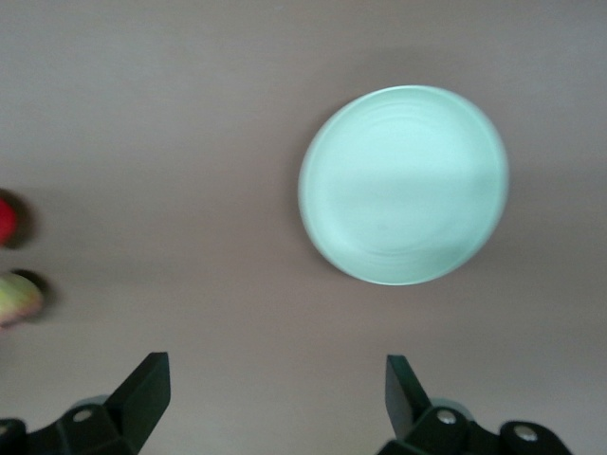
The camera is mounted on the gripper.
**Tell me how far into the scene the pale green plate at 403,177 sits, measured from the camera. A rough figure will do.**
Around 42 cm.

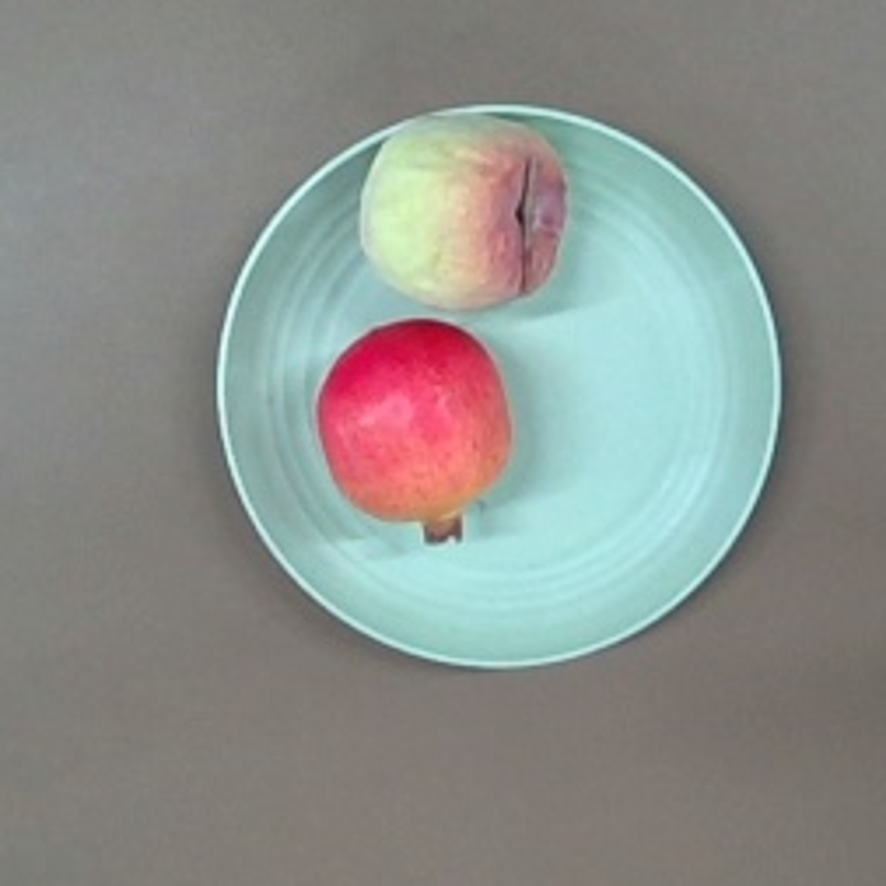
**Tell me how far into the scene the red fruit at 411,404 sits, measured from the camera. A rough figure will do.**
Around 49 cm.

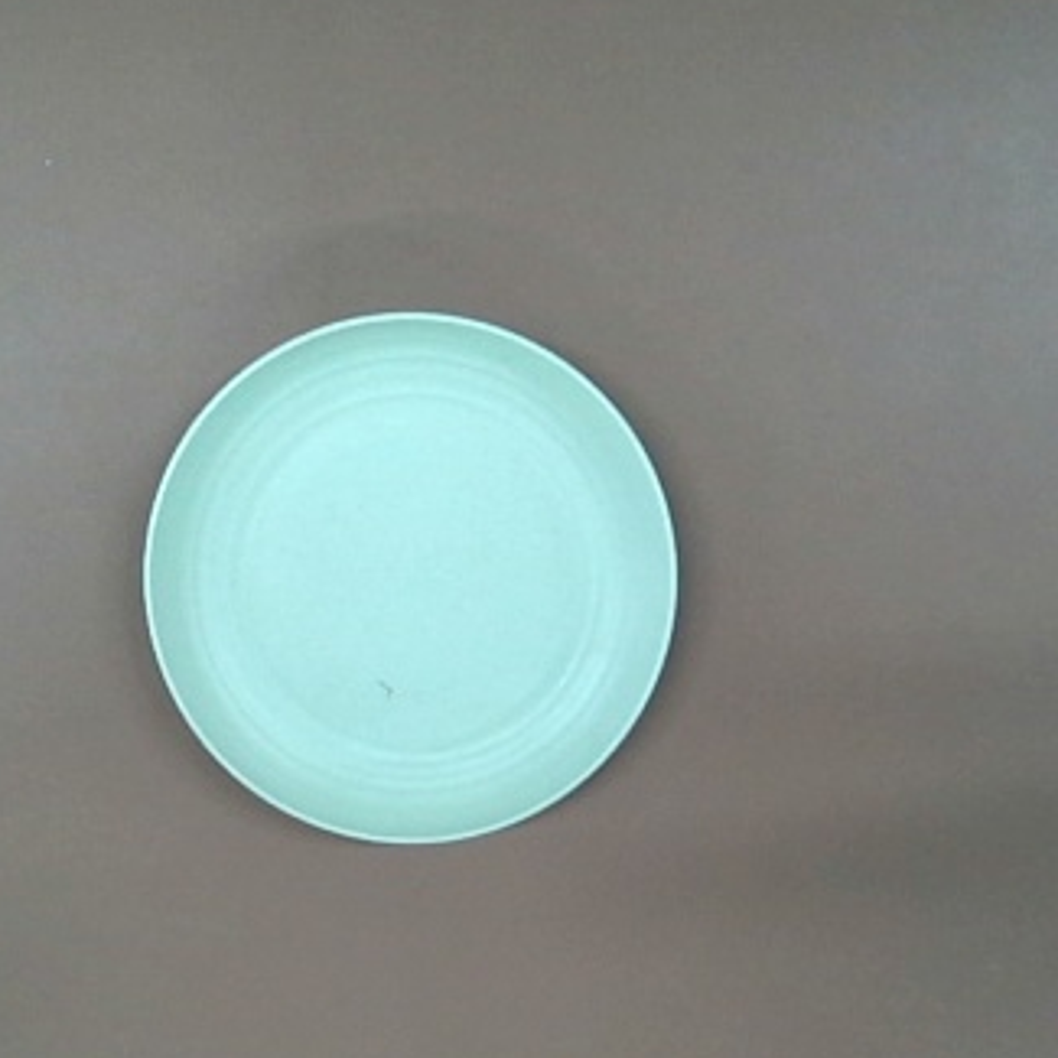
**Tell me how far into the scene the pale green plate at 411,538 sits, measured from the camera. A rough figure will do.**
Around 55 cm.

